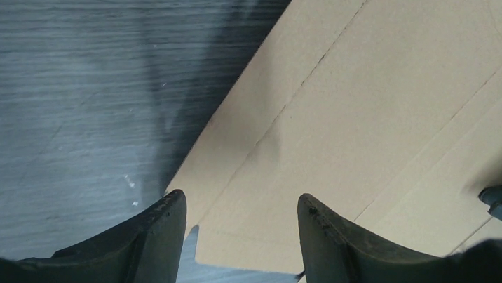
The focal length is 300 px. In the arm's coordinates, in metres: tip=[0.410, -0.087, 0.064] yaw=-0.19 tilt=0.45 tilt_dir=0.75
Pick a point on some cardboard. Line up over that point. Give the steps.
Cardboard: pixel (378, 115)
Going straight down, the gripper lands at: (222, 155)
Error right in the picture ≈ 0.106 m
Error up in the picture ≈ 0.014 m
Picture right, in the arm's axes = (cos(yaw), sin(yaw)) = (cos(-0.19), sin(-0.19)) = (0.982, -0.189)
Picture up, in the arm's axes = (-sin(yaw), cos(yaw)) = (0.189, 0.982)
Move = error right × picture right + error up × picture up = 0.106 × (0.982, -0.189) + 0.014 × (0.189, 0.982) = (0.107, -0.006) m
New position = tip + move = (0.410, -0.087) + (0.107, -0.006) = (0.517, -0.093) m
Distance to move = √(0.107² + (-0.006)²) = 0.107 m
Lined up to begin with (within 0.02 m)? 0.107 ≥ 0.02, so no
